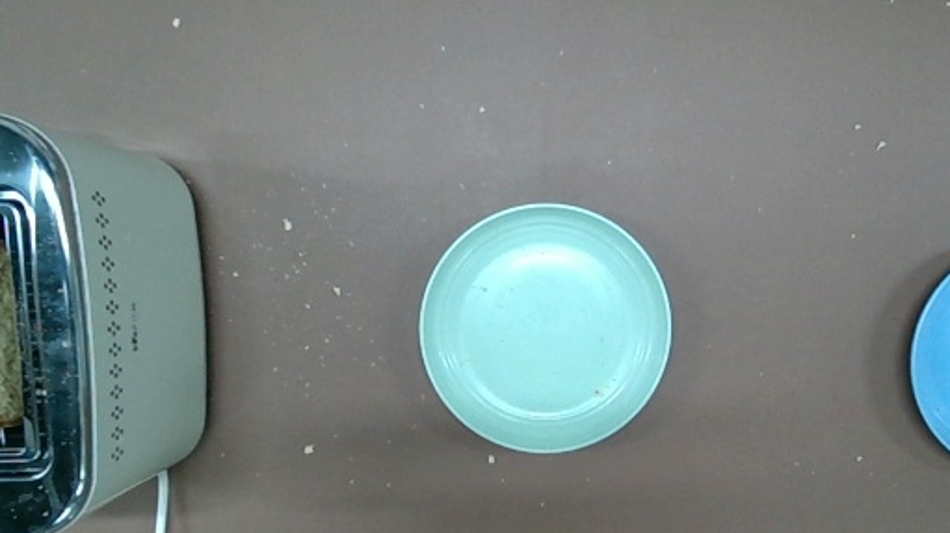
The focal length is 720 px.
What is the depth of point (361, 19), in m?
0.562
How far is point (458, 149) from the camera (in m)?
0.574
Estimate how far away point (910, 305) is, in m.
0.592
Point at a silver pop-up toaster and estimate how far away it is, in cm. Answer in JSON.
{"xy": [93, 218], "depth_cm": 42.3}
